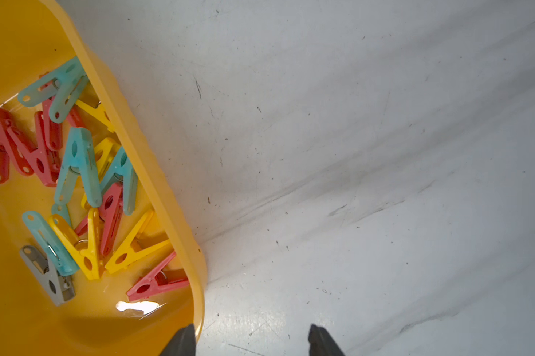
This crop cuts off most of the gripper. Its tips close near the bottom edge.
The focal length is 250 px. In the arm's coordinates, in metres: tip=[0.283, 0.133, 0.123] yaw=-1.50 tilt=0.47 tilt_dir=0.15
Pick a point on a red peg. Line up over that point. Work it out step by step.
Red peg: at (111, 207)
Where the gripper would land: (260, 266)
Offset right in the image ≈ -0.118 m
Offset up in the image ≈ 0.046 m
Image right, in the arm's axes = (cos(yaw), sin(yaw)) = (cos(-1.50), sin(-1.50)) = (0.071, -0.997)
Image up, in the arm's axes = (-sin(yaw), cos(yaw)) = (0.997, 0.071)
Move = offset right · image right + offset up · image up = -0.118 · (0.071, -0.997) + 0.046 · (0.997, 0.071) = (0.037, 0.121) m
Target = tip + move = (0.283, 0.133) + (0.037, 0.121) = (0.320, 0.254) m
Distance to move = √(0.037² + 0.121²) = 0.127 m
Already lined up (within 0.02 m)? 0.127 ≥ 0.02, so no
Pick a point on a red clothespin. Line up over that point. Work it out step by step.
Red clothespin: at (152, 284)
Where the gripper would land: (260, 266)
Offset right in the image ≈ -0.086 m
Offset up in the image ≈ -0.011 m
Image right, in the arm's axes = (cos(yaw), sin(yaw)) = (cos(-1.50), sin(-1.50)) = (0.071, -0.997)
Image up, in the arm's axes = (-sin(yaw), cos(yaw)) = (0.997, 0.071)
Move = offset right · image right + offset up · image up = -0.086 · (0.071, -0.997) + (-0.011) · (0.997, 0.071) = (-0.017, 0.085) m
Target = tip + move = (0.283, 0.133) + (-0.017, 0.085) = (0.266, 0.218) m
Distance to move = √((-0.017)² + 0.085²) = 0.087 m
Already lined up (within 0.02 m)? 0.087 ≥ 0.02, so no
